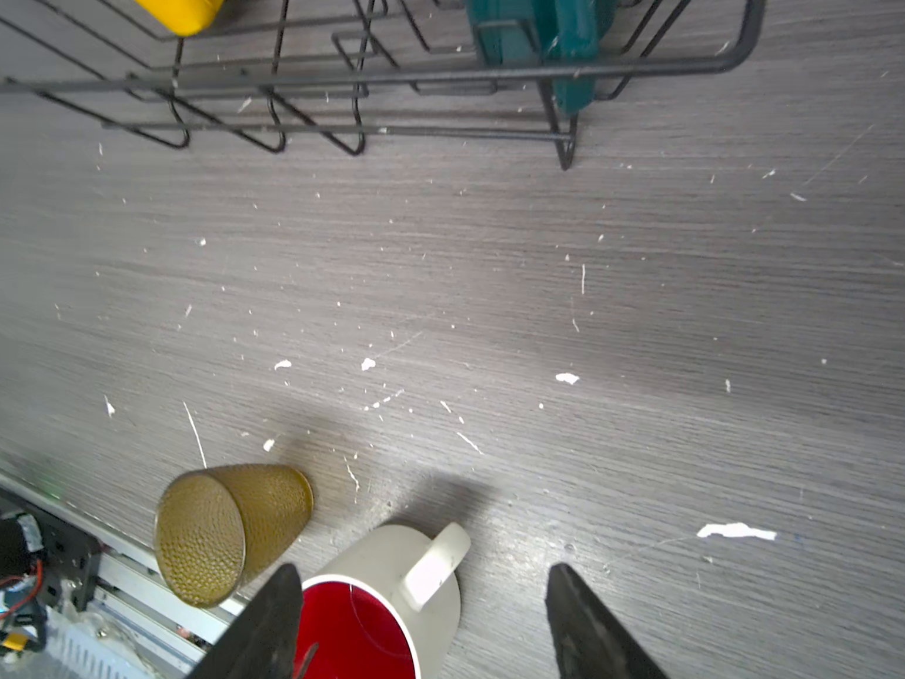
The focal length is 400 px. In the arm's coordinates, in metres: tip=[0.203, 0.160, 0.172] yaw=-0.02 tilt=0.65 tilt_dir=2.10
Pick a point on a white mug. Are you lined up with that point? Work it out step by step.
White mug: pixel (398, 565)
Going straight down, the gripper lands at: (529, 465)
Error right in the picture ≈ -0.062 m
Error up in the picture ≈ -0.045 m
Picture right, in the arm's axes = (cos(yaw), sin(yaw)) = (cos(-0.02), sin(-0.02)) = (1.000, -0.020)
Picture up, in the arm's axes = (-sin(yaw), cos(yaw)) = (0.020, 1.000)
Move = error right × picture right + error up × picture up = -0.062 × (1.000, -0.020) + (-0.045) × (0.020, 1.000) = (-0.063, -0.044) m
New position = tip + move = (0.203, 0.160) + (-0.063, -0.044) = (0.140, 0.116) m
Length of the move = √((-0.063)² + (-0.044)²) = 0.077 m
Lined up (within 0.02 m)? 0.077 ≥ 0.02, so no
